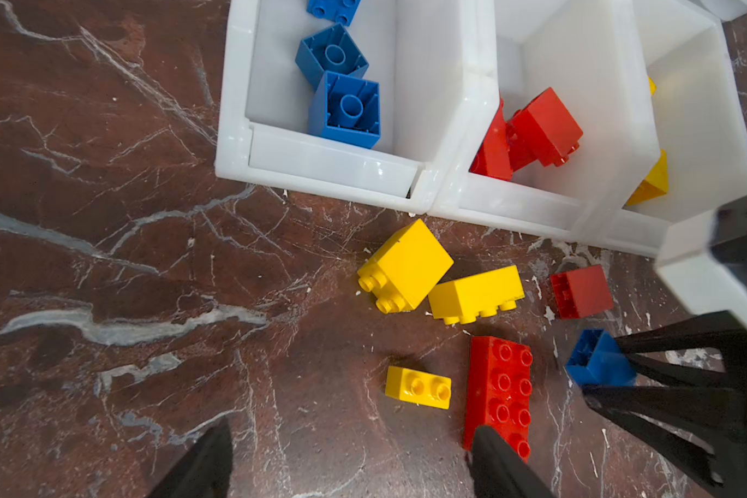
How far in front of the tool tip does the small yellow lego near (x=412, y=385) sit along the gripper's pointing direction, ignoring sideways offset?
8.2 cm.
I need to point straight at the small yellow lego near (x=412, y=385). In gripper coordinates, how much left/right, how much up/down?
3.5 cm to the right / 6.8 cm down.
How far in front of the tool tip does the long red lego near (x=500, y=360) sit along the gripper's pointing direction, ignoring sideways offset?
10.5 cm.
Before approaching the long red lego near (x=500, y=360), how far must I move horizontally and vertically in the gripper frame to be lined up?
9.2 cm to the right / 7.5 cm down.
